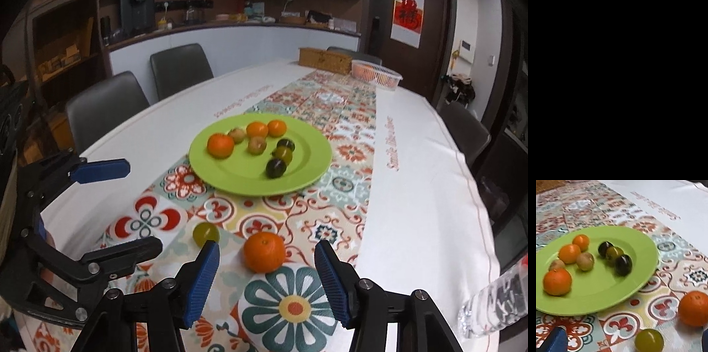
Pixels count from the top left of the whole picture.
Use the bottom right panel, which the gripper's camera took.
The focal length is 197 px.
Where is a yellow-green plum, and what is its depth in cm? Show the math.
Position in the image: (649, 342)
Endpoints: (634, 342), (664, 342)
Apparent span = 664 - 634 = 30 px
Actual span ≈ 2.9 cm
Depth = focal length · actual span / apparent span = 197 · 2.9 / 30 = 19.0 cm
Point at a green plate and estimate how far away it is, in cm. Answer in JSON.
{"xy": [637, 267], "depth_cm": 27.7}
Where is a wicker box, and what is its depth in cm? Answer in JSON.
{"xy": [539, 185], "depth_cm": 83.1}
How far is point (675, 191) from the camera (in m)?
0.594
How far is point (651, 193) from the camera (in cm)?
58.7
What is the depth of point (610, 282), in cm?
27.1
